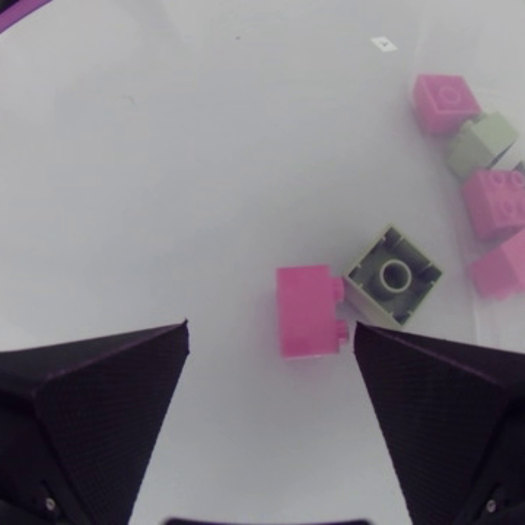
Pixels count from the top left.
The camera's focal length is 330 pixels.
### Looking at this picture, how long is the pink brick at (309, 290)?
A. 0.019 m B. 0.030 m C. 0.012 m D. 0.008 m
B.

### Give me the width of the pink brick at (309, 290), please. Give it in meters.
0.019 m

